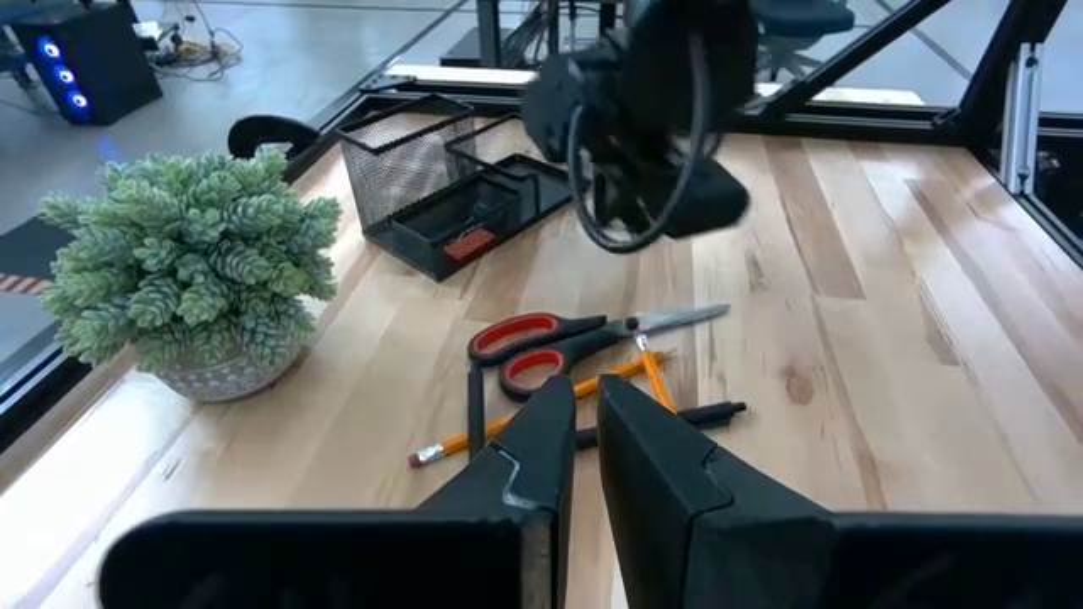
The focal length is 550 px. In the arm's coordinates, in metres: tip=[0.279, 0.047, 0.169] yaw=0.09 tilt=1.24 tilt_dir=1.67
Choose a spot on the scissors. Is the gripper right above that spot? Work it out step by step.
Scissors: at (535, 344)
Where the gripper would land: below the picture
Offset right in the picture ≈ -0.022 m
Offset up in the picture ≈ 0.207 m
Picture right, in the arm's axes = (cos(yaw), sin(yaw)) = (cos(0.09), sin(0.09)) = (0.996, 0.090)
Picture up, in the arm's axes = (-sin(yaw), cos(yaw)) = (-0.090, 0.996)
Move = offset right × picture right + offset up × picture up = -0.022 × (0.996, 0.090) + 0.207 × (-0.090, 0.996) = (-0.041, 0.204) m
Target = tip + move = (0.279, 0.047) + (-0.041, 0.204) = (0.238, 0.251) m
Distance to move = √((-0.041)² + 0.204²) = 0.208 m
Lined up (within 0.02 m)? 0.208 ≥ 0.02, so no
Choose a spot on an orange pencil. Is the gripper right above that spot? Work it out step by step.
Orange pencil: at (452, 445)
Where the gripper would land: below the picture
Offset right in the picture ≈ -0.068 m
Offset up in the picture ≈ 0.124 m
Picture right, in the arm's axes = (cos(yaw), sin(yaw)) = (cos(0.09), sin(0.09)) = (0.996, 0.090)
Picture up, in the arm's axes = (-sin(yaw), cos(yaw)) = (-0.090, 0.996)
Move = offset right × picture right + offset up × picture up = -0.068 × (0.996, 0.090) + 0.124 × (-0.090, 0.996) = (-0.079, 0.117) m
Target = tip + move = (0.279, 0.047) + (-0.079, 0.117) = (0.200, 0.164) m
Distance to move = √((-0.079)² + 0.117²) = 0.141 m
Lined up (within 0.02 m)? 0.141 ≥ 0.02, so no
